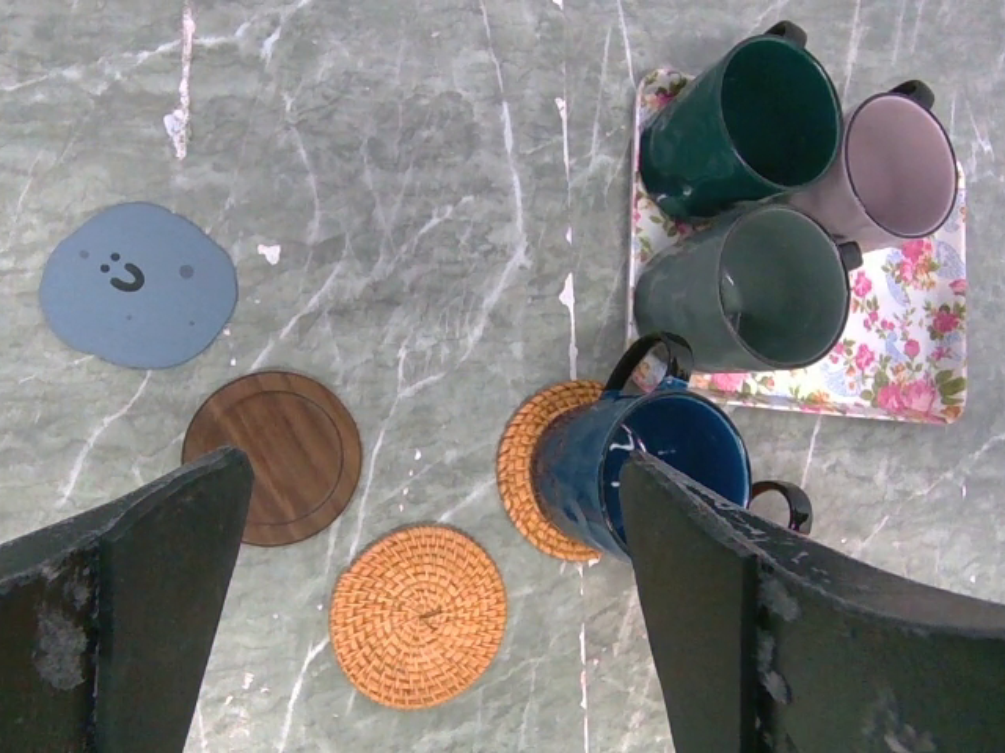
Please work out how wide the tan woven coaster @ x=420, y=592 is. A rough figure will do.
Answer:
0.10 m
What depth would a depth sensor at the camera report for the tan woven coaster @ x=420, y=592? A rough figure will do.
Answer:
0.37 m
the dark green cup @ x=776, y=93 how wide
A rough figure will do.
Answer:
0.07 m
